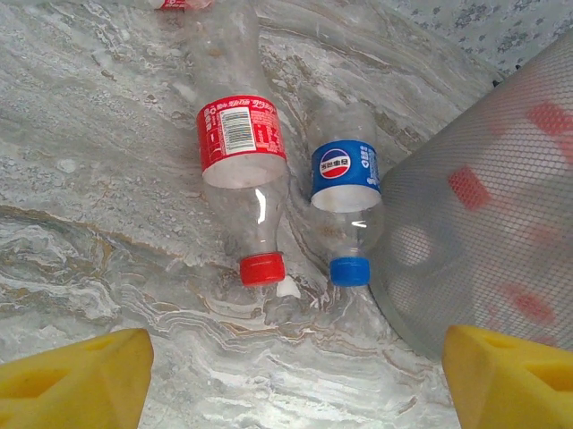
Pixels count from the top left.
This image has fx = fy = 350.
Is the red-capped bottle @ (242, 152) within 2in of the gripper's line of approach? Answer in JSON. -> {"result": true}
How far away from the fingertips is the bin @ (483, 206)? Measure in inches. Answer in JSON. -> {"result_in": 7.0}
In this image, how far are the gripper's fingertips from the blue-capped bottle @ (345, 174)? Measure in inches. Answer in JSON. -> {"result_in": 7.9}
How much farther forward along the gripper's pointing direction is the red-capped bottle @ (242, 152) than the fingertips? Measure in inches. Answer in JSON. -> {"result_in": 6.2}
